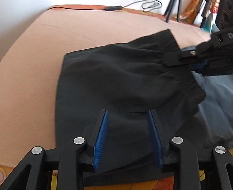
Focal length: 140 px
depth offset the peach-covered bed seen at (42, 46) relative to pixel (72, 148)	229 millimetres
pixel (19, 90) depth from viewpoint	212 millimetres
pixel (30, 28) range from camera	364 millimetres
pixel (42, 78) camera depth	240 millimetres
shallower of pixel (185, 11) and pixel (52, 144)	pixel (52, 144)
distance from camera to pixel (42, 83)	233 millimetres
